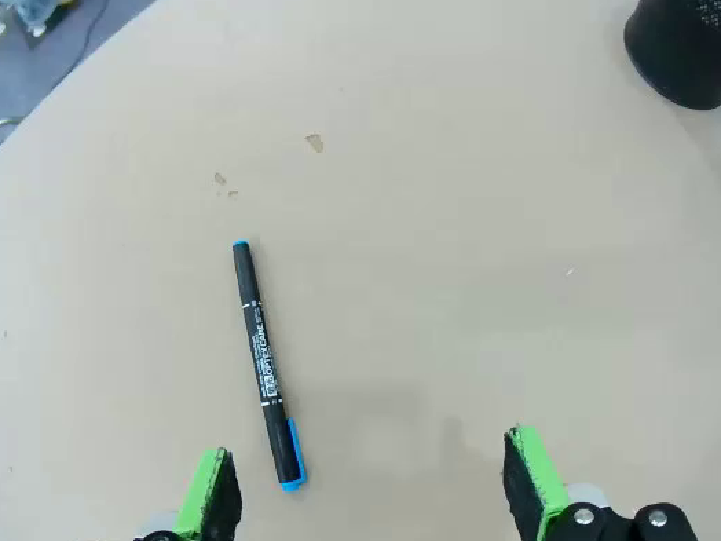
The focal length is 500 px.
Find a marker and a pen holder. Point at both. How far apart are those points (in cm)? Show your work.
Marker: pixel (282, 430), depth ≈ 24.3 cm
Pen holder: pixel (698, 30), depth ≈ 17.1 cm
Difference across the image ≈ 28.3 cm
Depth difference = 24.3 − 17.1 = 7.2 cm
Distance = √(difference across the image² + depth difference²) = √(28.3² + 7.2²) = 29.2 cm
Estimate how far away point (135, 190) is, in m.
0.281
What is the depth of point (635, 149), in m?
0.235
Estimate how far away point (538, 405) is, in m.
0.233
